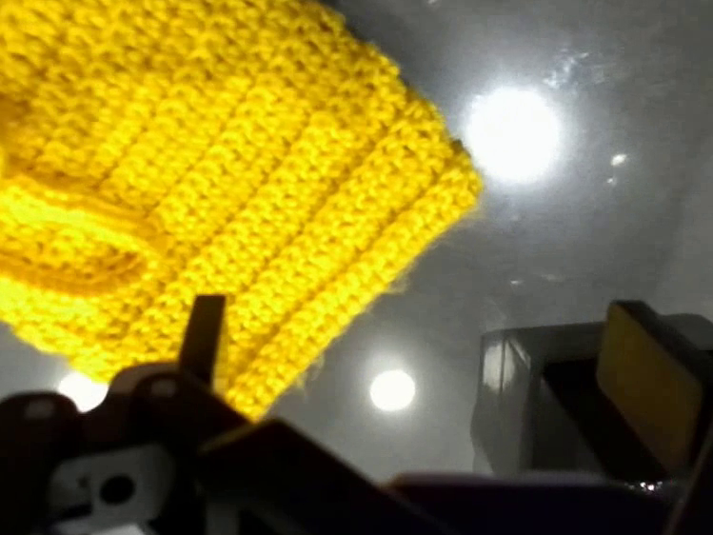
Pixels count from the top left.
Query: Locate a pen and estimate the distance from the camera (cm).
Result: This image doesn't seem to have a pen in it.
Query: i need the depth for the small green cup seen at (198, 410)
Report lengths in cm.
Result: I can't see the small green cup here.
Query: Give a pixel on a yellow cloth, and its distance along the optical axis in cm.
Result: (175, 99), 22.5 cm
